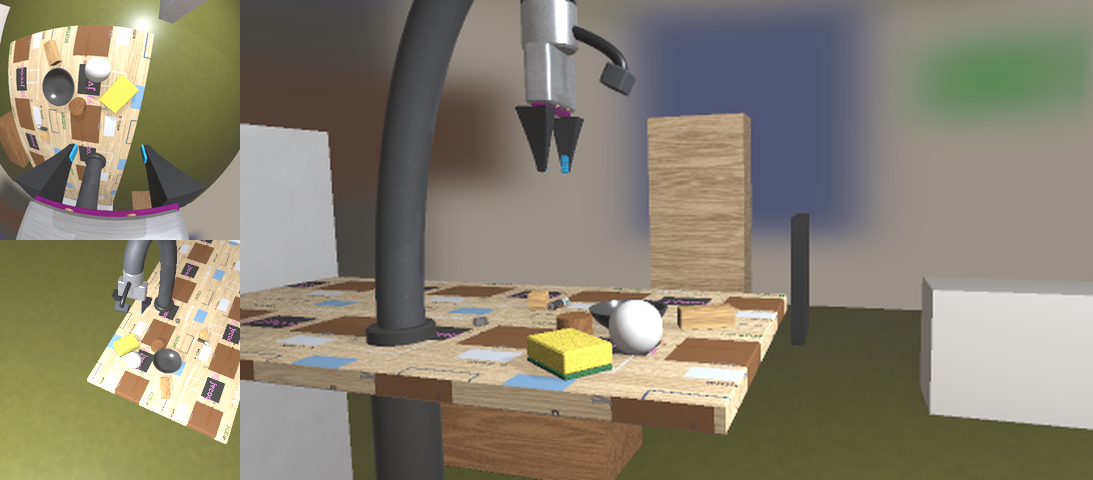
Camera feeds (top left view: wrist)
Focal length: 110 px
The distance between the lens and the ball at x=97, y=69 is 9 in.
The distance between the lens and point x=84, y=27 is 8 in.
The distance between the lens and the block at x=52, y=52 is 9 in.
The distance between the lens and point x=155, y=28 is 33 in.
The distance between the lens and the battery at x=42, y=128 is 13 in.
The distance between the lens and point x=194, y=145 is 62 in.
